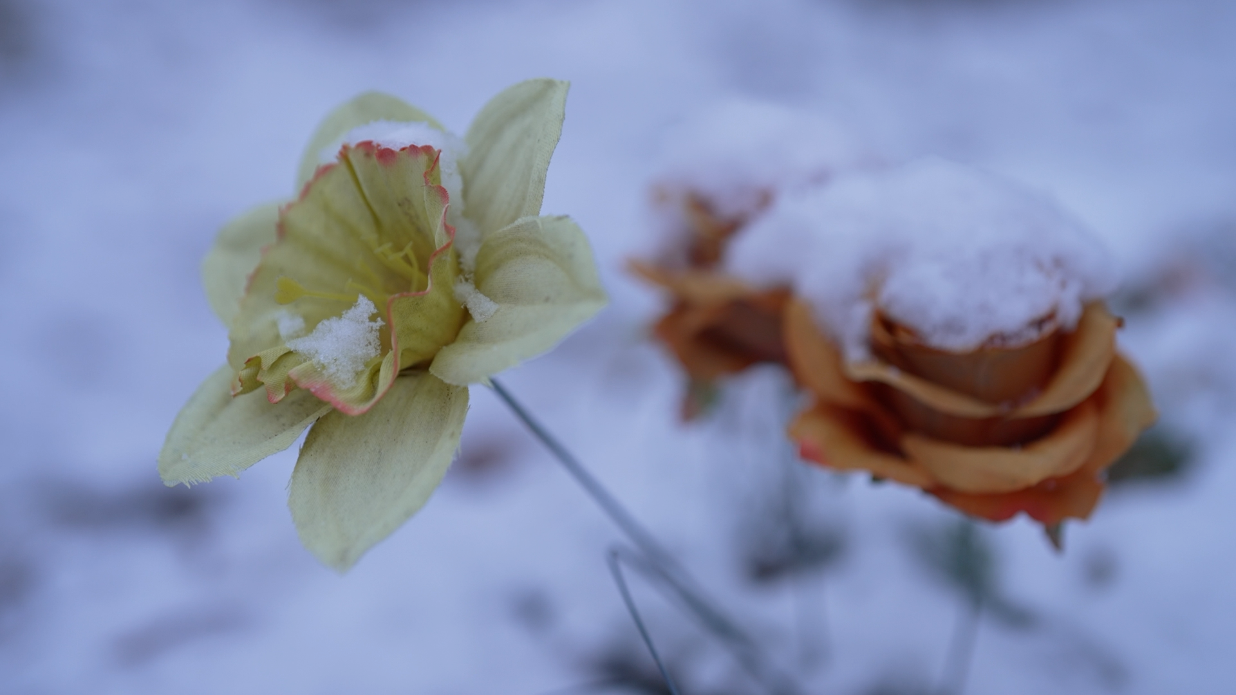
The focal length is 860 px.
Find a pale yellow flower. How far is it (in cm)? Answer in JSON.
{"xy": [382, 309], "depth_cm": 16.3}
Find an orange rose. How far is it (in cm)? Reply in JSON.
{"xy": [974, 412], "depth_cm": 15.7}
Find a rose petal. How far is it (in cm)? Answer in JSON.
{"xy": [1054, 396], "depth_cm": 15.6}
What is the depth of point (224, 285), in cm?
17.6
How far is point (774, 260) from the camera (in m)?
0.196
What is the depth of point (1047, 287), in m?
0.160
